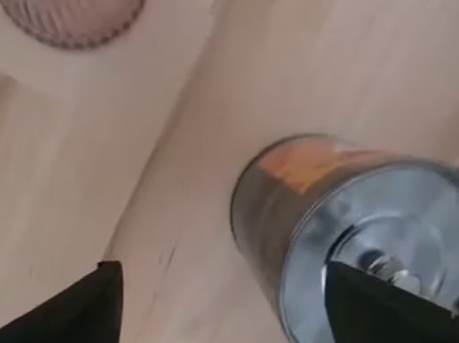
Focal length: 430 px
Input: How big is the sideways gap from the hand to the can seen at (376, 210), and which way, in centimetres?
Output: My estimate is 4.6 centimetres to the right.
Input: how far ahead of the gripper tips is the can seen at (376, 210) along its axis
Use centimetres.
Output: 2.4 centimetres in the pointing direction.
